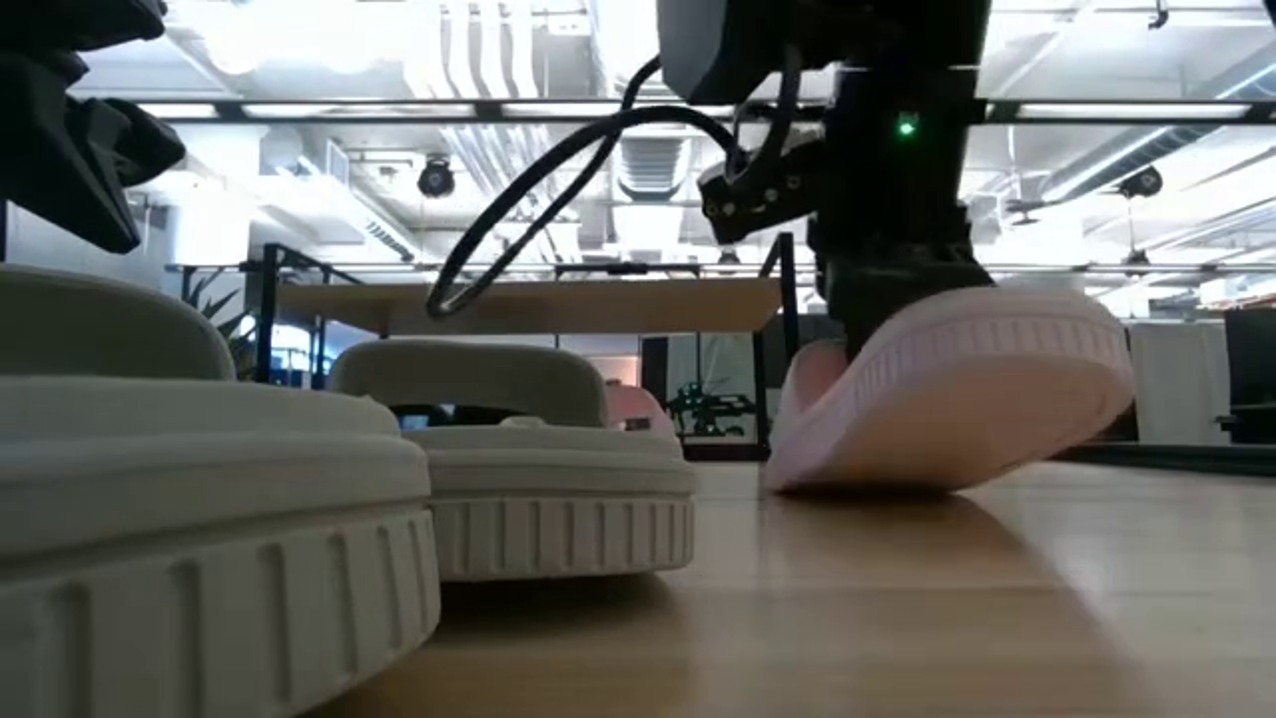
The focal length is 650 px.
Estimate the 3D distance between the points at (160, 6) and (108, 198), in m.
0.111
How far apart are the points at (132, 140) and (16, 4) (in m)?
0.101
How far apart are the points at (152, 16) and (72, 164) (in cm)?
8.5
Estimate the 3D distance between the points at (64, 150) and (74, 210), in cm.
2.5
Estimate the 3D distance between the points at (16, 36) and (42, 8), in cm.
1.7
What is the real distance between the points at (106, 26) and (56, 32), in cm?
2.0
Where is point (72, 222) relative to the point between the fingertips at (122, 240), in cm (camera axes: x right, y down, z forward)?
-1.4, -0.6, -1.0
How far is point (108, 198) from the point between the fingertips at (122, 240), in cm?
1.9
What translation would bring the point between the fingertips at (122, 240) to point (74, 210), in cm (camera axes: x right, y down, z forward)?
-1.3, -1.1, -1.0
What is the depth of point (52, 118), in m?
0.284
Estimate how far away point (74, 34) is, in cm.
30.9
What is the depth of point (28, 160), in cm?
28.1
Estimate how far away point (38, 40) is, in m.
0.300
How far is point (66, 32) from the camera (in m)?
0.306
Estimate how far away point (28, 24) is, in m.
0.293
